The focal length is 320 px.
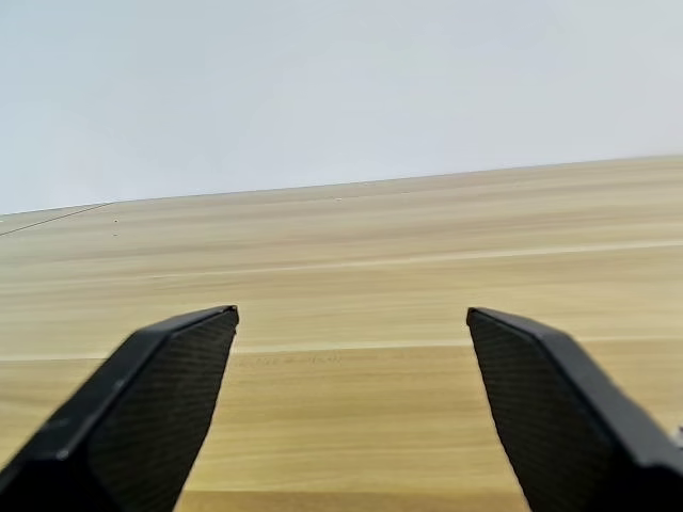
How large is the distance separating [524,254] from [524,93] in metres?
0.347

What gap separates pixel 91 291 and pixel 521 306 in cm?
36.5

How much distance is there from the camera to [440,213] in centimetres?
40.1

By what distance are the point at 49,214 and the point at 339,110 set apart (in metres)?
0.547

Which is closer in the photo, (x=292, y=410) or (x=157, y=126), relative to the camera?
(x=292, y=410)

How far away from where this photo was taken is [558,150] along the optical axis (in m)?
0.524

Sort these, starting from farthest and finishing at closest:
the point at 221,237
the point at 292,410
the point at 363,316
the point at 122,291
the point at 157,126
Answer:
the point at 157,126
the point at 221,237
the point at 122,291
the point at 363,316
the point at 292,410

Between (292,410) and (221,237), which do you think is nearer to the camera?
(292,410)

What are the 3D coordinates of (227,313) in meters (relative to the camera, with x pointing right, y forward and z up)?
(-0.036, 0.096, -0.010)

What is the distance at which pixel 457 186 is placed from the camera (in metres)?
0.500

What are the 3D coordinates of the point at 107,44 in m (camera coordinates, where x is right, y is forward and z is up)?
(-0.366, 0.486, 0.356)

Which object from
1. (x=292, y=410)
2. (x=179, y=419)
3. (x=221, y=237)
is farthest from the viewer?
(x=221, y=237)

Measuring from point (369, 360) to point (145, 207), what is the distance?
1.796 ft

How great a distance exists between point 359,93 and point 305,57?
92mm

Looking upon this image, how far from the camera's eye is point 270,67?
1.603ft

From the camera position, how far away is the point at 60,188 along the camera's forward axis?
58.8cm

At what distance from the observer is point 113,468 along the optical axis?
5.1 centimetres

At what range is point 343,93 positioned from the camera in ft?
1.633

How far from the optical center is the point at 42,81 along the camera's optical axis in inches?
20.09

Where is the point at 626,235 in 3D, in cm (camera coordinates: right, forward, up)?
(26.0, 30.0, 4.0)

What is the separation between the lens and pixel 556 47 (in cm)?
46.3

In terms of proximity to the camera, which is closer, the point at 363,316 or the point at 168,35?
the point at 363,316

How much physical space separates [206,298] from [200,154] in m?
0.387
